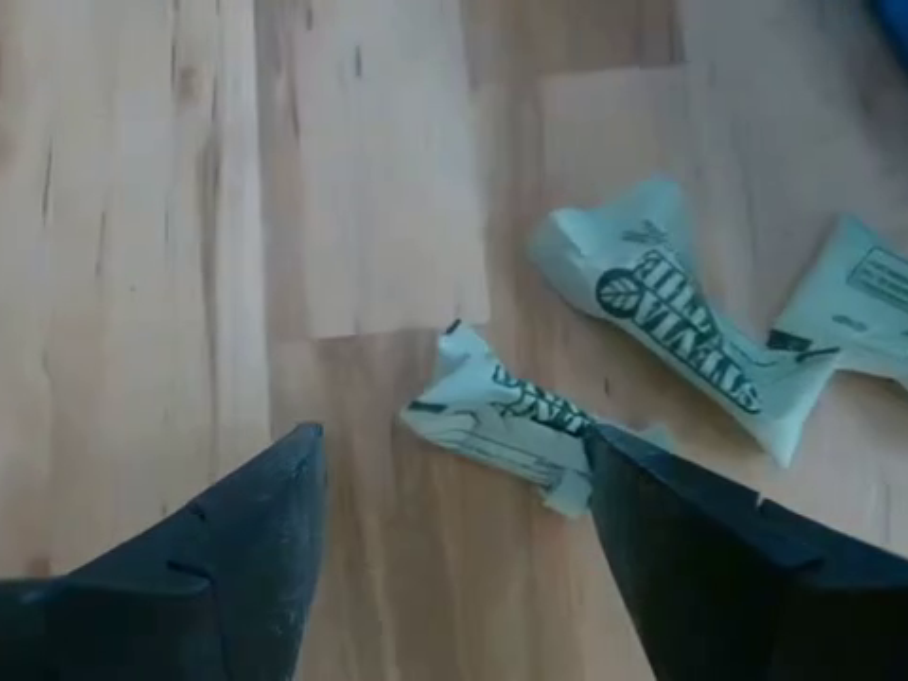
Tell me the horizontal and vertical moves to align the end effector with the pale green packet at x=487, y=415. Tell me briefly.
Answer:
0.4 centimeters right and 0.3 centimeters up.
How far does the TCP still need to travel forward to reach the level of the pale green packet at x=487, y=415? Tell me briefly.
Answer:
Approx. 0.5 centimeters.
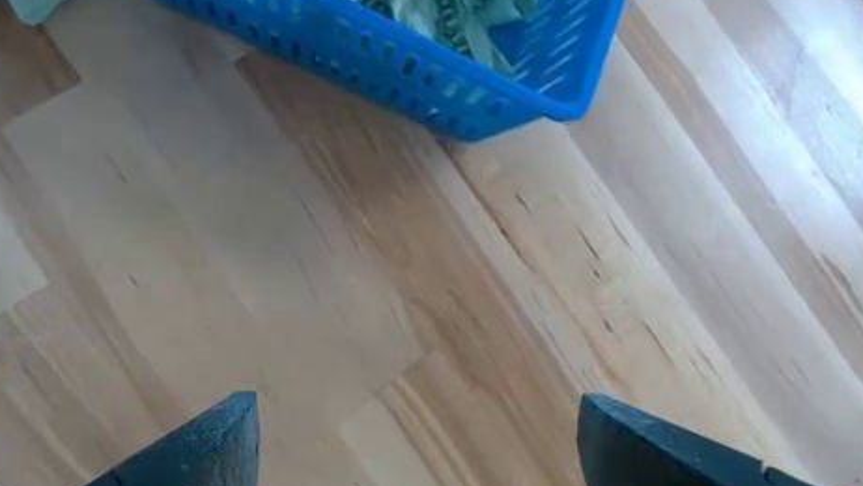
Tell me the horizontal and vertical moves to align the end effector with the blue basket at x=275, y=10. Tell me briefly.
Answer:
3.8 centimeters left and 7.6 centimeters up.
How far does the TCP still need to travel forward to reach the level of the blue basket at x=275, y=10? Tell me briefly.
Answer:
Approx. 9.4 centimeters.
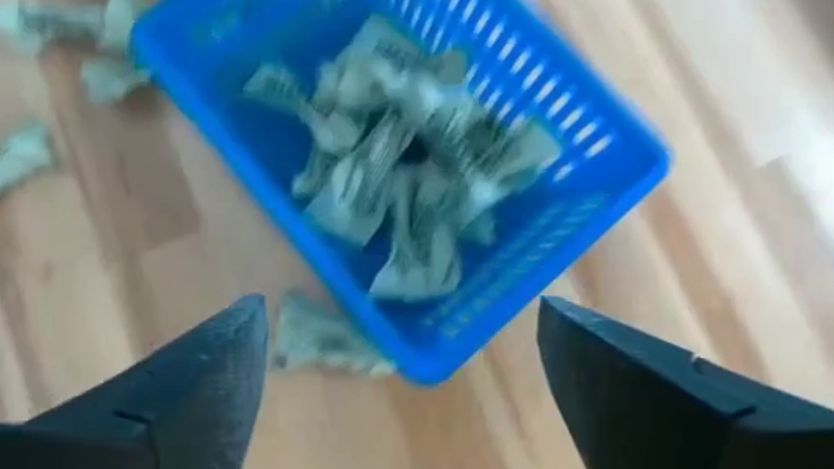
Tell me the horizontal and vertical moves to align the end effector with the blue basket at x=279, y=7. Tell me briefly.
Answer:
4.3 centimeters left and 6.7 centimeters up.
How far does the TCP still need to travel forward to reach the level of the blue basket at x=279, y=7? Tell me briefly.
Answer:
Approx. 12.1 centimeters.
